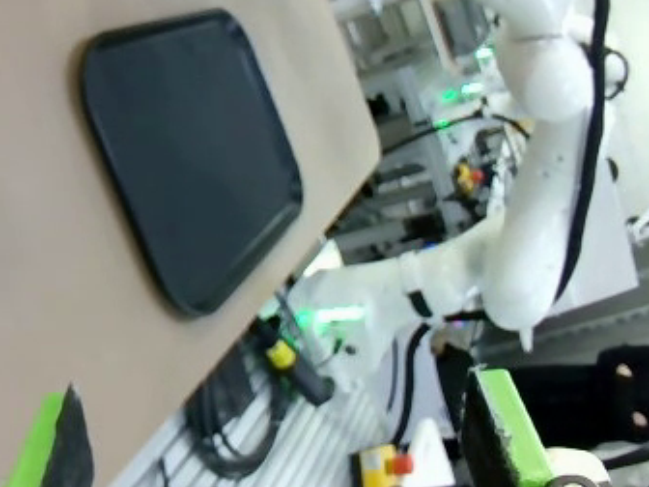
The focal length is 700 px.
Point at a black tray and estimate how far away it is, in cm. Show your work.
Location: (184, 124)
Endpoints: (147, 25), (245, 275)
Size in the image = sqrt((245 - 147)**2 + (275 - 25)**2) = 269 px
Actual size ~ 26.2 cm
Distance = focal length * actual size / size in the image = 700 * 26.2 / 269 = 68.2 cm
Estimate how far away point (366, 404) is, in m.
1.22
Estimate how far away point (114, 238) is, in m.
0.55
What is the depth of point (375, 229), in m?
2.83
